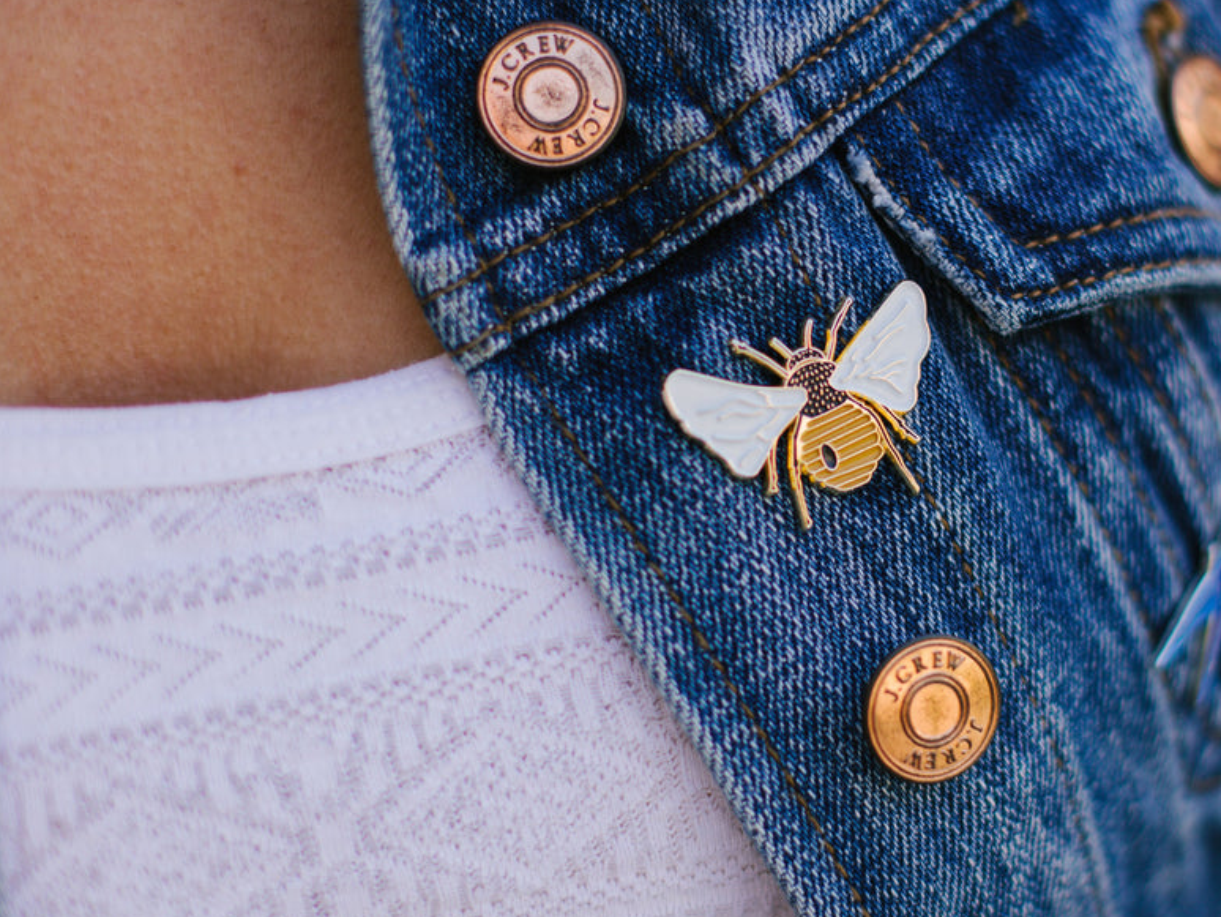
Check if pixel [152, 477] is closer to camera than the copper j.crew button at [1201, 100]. yes
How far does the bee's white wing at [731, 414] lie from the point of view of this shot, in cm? 19.3 cm
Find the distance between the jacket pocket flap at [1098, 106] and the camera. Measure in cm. 20.9 cm
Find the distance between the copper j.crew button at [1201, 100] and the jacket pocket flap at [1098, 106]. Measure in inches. 0.8 in
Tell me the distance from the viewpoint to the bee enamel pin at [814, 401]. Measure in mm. 195 mm
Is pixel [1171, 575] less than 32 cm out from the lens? yes
